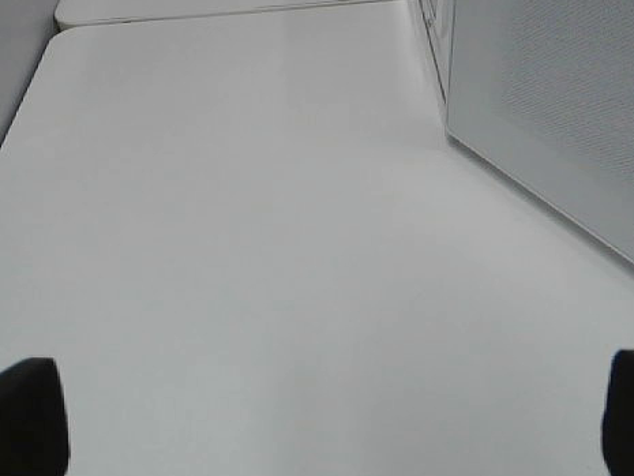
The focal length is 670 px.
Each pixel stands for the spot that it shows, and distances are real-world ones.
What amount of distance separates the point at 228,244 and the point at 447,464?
20.5 cm

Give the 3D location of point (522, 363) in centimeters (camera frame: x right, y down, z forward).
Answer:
(11.6, 7.1, 38.0)

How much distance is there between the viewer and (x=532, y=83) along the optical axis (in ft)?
1.351

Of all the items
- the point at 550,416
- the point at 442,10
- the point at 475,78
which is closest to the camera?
the point at 550,416

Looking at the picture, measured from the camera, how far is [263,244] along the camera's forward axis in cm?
45.8

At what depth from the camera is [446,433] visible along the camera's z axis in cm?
35.6

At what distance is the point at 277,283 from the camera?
0.434 m

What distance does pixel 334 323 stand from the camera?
409mm

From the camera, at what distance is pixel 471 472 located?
341 millimetres

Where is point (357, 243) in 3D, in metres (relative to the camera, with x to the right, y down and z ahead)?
(0.028, 0.004, 0.451)

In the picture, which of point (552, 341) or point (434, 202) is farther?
point (434, 202)

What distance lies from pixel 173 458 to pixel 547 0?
1.057 feet

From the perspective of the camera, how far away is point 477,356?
1.263ft

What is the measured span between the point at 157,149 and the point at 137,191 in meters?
0.048

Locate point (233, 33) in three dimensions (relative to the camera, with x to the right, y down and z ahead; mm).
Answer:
(-79, -194, 640)

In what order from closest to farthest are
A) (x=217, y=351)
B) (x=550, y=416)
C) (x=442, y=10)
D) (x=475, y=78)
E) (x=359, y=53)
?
(x=550, y=416), (x=217, y=351), (x=475, y=78), (x=442, y=10), (x=359, y=53)

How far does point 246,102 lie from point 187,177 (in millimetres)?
97

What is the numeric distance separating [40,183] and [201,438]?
10.28 inches

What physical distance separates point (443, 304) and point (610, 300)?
98 mm

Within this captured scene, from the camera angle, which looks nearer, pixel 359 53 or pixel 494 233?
pixel 494 233

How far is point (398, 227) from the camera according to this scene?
458mm

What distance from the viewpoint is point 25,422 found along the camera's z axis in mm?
107

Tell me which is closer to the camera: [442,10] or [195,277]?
[195,277]
